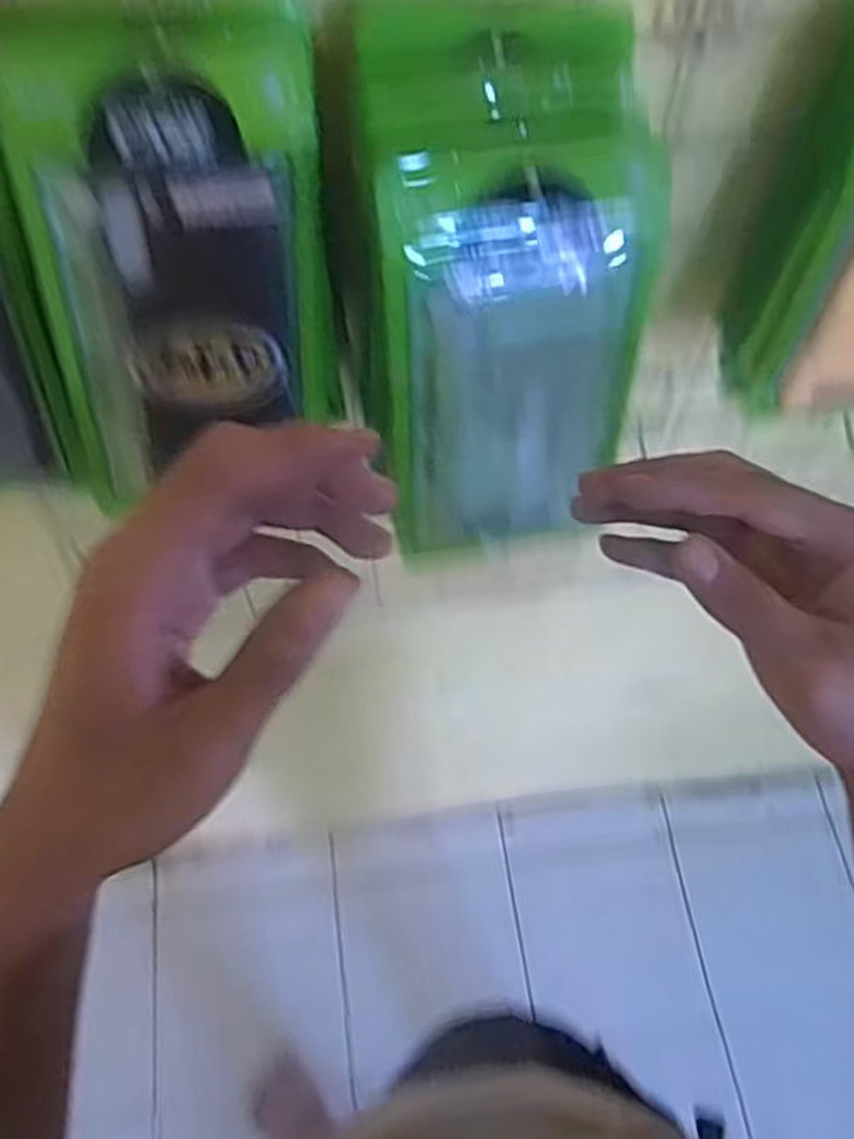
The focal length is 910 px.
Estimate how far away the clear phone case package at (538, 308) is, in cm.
41.6
